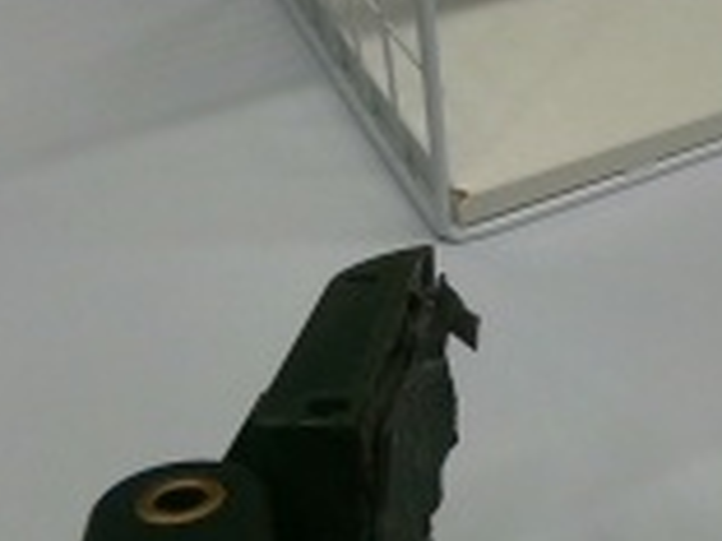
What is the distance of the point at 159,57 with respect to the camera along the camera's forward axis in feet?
1.084

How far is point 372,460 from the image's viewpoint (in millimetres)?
78

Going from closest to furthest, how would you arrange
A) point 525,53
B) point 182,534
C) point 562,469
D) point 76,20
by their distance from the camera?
point 182,534 → point 562,469 → point 525,53 → point 76,20

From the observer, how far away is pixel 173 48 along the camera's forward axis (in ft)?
1.095

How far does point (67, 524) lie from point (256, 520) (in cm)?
15.3

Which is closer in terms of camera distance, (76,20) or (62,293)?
(62,293)

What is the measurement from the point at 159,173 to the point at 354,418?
0.222m

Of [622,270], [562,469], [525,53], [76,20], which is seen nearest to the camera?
[562,469]

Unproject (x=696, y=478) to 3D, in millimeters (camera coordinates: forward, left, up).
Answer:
(195, -68, -42)

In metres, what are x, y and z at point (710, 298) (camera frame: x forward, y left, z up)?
(0.228, -0.083, -0.006)

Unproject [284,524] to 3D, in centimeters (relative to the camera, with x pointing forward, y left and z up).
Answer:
(7.9, 0.6, -2.0)

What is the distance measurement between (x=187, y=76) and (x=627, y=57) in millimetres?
134

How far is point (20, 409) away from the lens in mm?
236

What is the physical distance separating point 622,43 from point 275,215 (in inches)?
4.34

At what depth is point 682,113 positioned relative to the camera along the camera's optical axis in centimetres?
25.9

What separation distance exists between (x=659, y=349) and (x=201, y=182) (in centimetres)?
13.3

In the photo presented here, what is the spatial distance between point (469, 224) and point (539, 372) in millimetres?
49

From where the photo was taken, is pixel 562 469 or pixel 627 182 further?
pixel 627 182

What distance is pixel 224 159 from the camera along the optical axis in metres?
0.290

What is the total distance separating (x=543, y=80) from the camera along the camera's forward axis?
0.904 feet

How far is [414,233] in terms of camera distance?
0.849ft

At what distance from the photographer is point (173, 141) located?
29.9 centimetres
